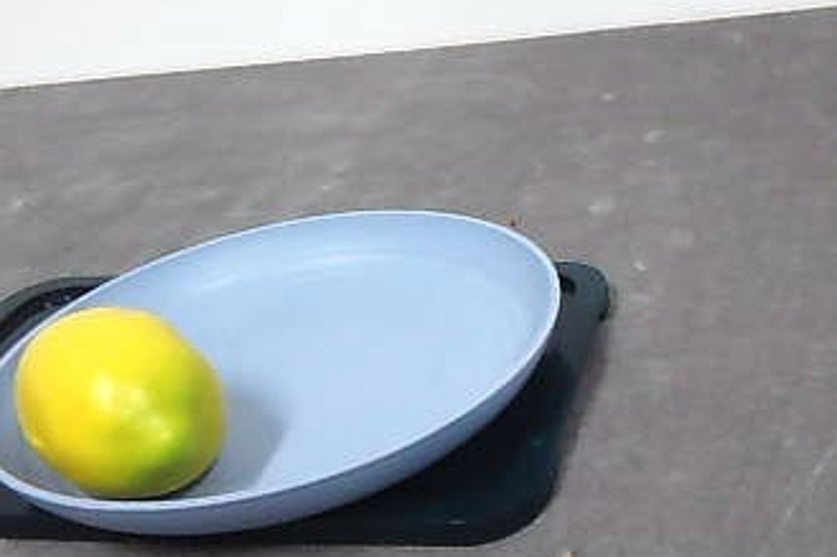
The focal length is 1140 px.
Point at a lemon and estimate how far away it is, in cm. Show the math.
Location: (123, 408)
Edges: (120, 309), (120, 497)
Span in the image = 497 - 309 = 188 px
Actual span ≈ 5.8 cm
Distance = focal length × actual span / span in the image = 1140 × 5.8 / 188 = 35.2 cm
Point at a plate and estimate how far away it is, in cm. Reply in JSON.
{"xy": [370, 336], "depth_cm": 42.6}
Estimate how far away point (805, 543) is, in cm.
31.6
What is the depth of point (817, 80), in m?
0.623
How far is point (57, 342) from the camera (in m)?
0.343
